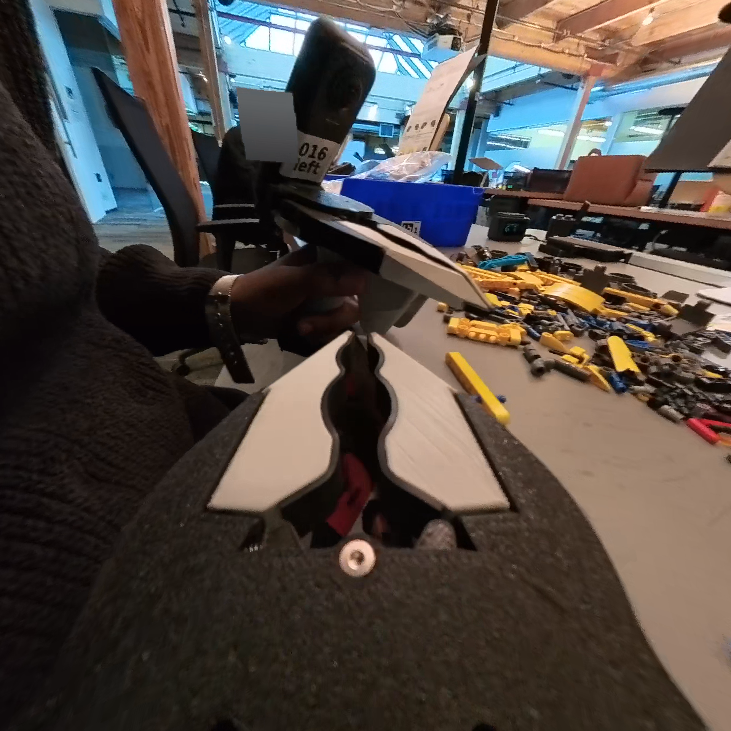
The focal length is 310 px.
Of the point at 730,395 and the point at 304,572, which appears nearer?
the point at 304,572

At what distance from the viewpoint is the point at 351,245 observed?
0.170 meters

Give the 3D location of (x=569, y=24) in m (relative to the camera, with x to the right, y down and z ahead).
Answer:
(3.284, -5.497, 4.939)

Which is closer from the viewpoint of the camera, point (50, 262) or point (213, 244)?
point (50, 262)

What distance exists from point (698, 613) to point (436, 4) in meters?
7.470

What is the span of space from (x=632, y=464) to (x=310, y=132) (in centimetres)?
25.7

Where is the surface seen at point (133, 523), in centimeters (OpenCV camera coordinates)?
(-4.7, 3.2, 6.2)

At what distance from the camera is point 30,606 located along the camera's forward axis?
77mm

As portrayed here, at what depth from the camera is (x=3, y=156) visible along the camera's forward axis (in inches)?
3.79

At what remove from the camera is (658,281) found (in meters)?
0.458

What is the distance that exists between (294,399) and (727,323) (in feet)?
1.514

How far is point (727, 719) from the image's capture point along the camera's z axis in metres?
0.076

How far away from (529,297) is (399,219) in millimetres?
283

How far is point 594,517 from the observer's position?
0.121m

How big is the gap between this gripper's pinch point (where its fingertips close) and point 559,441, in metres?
0.113

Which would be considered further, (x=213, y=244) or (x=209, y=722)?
(x=213, y=244)

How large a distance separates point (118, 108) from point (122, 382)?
1.137 meters

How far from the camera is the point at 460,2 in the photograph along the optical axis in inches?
185.79

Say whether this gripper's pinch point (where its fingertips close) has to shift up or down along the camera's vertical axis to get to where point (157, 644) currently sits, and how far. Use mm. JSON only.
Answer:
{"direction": "down", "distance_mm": 53}

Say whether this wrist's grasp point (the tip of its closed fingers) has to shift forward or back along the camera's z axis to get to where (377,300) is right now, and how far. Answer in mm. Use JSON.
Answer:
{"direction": "forward", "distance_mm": 43}

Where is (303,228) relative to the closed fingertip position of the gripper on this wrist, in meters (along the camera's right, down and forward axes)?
(-0.036, -0.065, 0.025)

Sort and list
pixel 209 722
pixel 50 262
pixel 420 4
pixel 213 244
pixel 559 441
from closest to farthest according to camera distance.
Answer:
1. pixel 209 722
2. pixel 50 262
3. pixel 559 441
4. pixel 213 244
5. pixel 420 4

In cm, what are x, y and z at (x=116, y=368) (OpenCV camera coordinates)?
(-11.5, 0.1, 14.2)

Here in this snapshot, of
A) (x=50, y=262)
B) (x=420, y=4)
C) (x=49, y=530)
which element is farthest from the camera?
(x=420, y=4)

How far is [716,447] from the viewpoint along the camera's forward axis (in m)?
0.159

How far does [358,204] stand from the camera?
0.762 feet

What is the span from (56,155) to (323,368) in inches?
7.23
